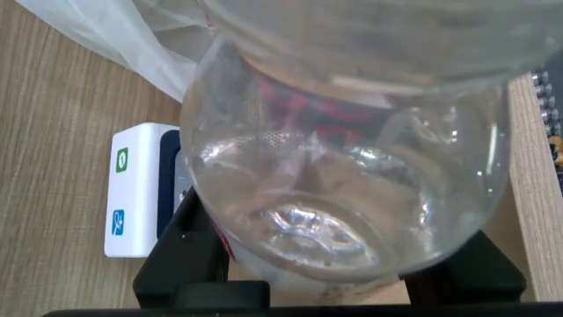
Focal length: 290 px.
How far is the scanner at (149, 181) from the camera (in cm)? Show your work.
Physical size ≈ 9.2 cm
Opposite edges: (144, 257), (153, 122)
Apparent size = √((153 − 144)² + (257 − 122)²) = 135 px
Distance = focal length × physical size / apparent size = 290 × 9.2 / 135 = 19.8 cm
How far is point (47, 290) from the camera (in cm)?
19.0
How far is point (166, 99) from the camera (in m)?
0.274
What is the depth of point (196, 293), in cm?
6.4
